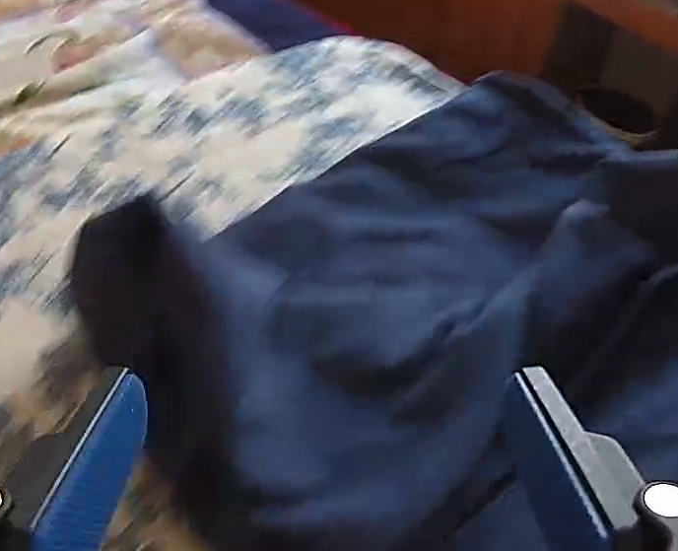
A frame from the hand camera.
The photo places the spot at pixel column 401, row 335 at a depth of 235 mm.
The photo places the spot at pixel column 470, row 483 at a depth of 194 mm.
Along the camera's viewing axis, the spot at pixel column 321, row 453 is 199 mm out.
The spot at pixel column 556, row 266 lies at roughly 253 mm from the camera.
The real-world distance between the spot at pixel column 470, row 483 and the spot at pixel column 564, row 70 is approximately 1337 mm.
In the real scene, the spot at pixel column 556, row 266 and the spot at pixel column 297, row 490 are separated by 145 mm, point to point.
From the viewpoint of this photo, the spot at pixel column 297, row 490 is 186 mm away.
